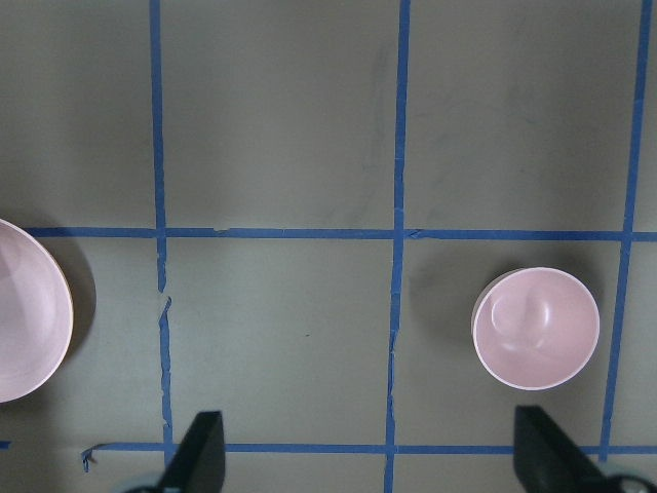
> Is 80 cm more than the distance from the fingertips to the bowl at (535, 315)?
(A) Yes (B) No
A
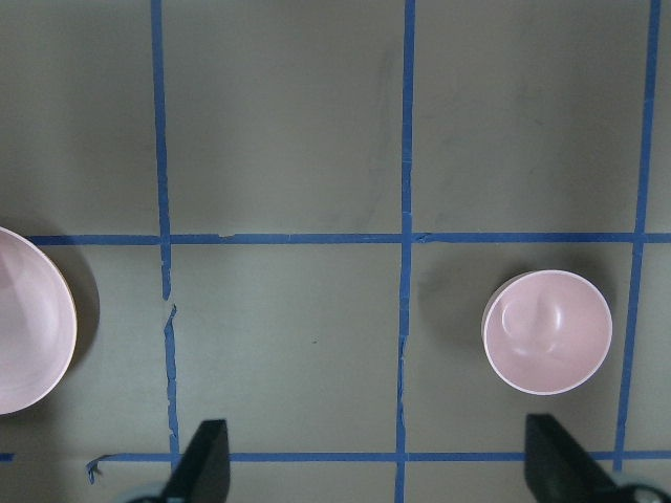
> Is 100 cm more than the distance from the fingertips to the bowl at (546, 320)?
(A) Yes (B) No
A
